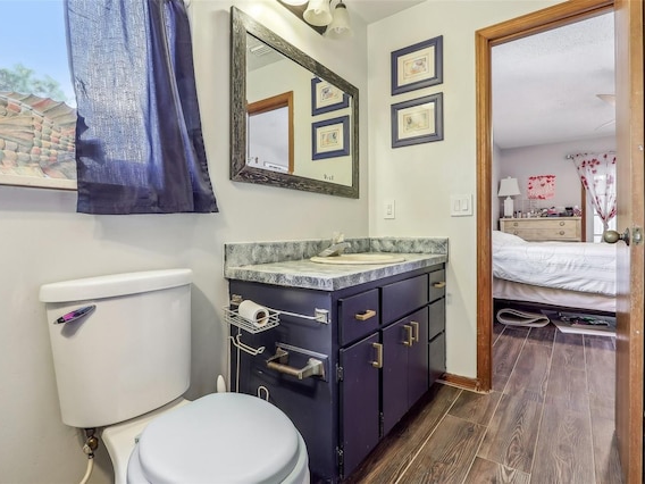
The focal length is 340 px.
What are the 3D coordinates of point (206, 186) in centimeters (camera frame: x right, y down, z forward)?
(-43, -20, 126)

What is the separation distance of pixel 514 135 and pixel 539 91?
1.73m

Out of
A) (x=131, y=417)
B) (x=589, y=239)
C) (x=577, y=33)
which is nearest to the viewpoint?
(x=131, y=417)

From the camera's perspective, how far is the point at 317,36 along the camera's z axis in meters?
1.86

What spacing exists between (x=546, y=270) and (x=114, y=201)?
3.31 m

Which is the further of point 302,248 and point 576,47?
point 576,47

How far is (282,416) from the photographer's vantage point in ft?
2.86

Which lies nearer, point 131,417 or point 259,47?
point 131,417

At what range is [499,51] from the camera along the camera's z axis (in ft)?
8.95

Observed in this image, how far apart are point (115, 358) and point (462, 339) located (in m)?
1.71

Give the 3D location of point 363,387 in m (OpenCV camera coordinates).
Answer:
(0.15, 0.52, 1.21)

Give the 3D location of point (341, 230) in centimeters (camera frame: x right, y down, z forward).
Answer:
(11, -7, 203)

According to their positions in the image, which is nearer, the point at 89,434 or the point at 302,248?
the point at 89,434

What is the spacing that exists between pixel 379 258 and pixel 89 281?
1.14m

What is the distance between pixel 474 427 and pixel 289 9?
2.17 m

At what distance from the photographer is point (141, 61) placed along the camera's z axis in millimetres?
1074

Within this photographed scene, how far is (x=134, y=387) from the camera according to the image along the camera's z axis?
37.7 inches

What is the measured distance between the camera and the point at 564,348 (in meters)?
2.54

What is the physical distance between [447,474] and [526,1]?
7.33 feet

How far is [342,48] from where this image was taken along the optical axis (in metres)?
2.04

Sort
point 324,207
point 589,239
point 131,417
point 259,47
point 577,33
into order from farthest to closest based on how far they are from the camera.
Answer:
point 589,239 > point 577,33 > point 324,207 > point 259,47 > point 131,417

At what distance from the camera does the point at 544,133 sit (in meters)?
4.98

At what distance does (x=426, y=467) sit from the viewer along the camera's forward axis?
129cm
